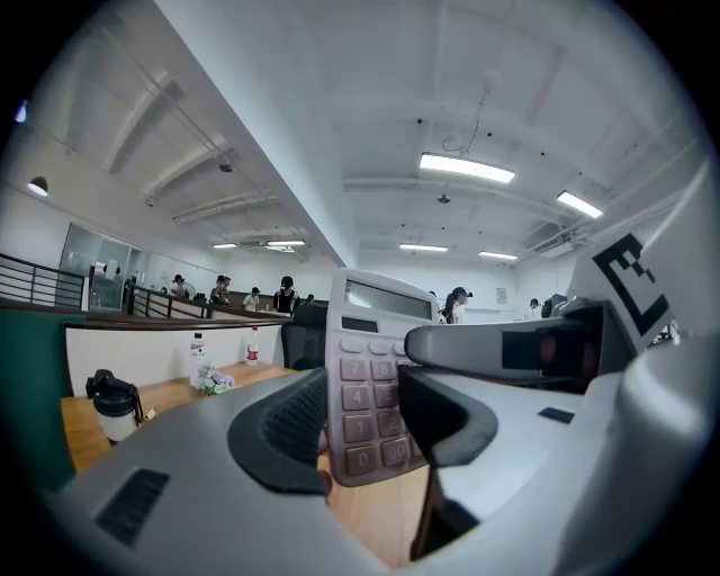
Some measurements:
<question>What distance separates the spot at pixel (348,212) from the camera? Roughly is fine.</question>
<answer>3.4 meters</answer>
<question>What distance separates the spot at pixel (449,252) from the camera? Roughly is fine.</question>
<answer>4.7 meters</answer>
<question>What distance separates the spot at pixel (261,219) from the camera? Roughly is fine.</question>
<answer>4.2 meters</answer>
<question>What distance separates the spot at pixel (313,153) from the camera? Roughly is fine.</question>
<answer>1.6 meters</answer>
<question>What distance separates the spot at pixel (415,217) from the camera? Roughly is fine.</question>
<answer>3.7 meters</answer>
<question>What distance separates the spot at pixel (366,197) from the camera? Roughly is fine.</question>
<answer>3.2 meters</answer>
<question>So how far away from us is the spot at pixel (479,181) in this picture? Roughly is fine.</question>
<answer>2.3 meters</answer>
